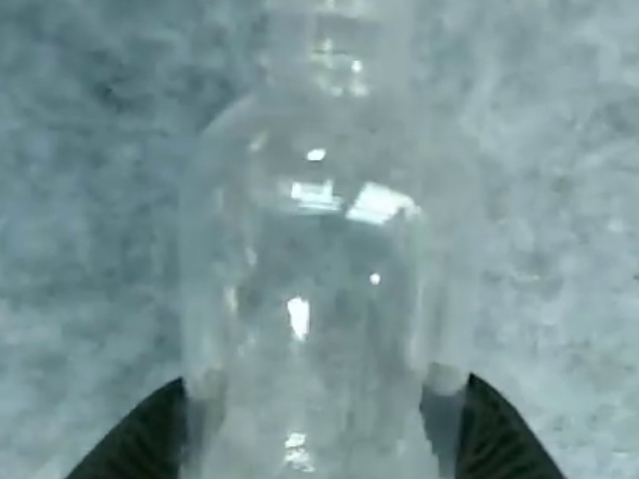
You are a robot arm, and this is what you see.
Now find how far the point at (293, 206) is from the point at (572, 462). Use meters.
0.074 m or so.
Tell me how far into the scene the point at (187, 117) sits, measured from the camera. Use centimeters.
It's roughly 11.2 cm from the lens.
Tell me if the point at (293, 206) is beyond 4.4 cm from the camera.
Yes
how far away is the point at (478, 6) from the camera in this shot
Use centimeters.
Depth: 10.5 cm.
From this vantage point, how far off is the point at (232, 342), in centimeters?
Approximately 11.7 cm.
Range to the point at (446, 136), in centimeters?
That's 10.8 cm.
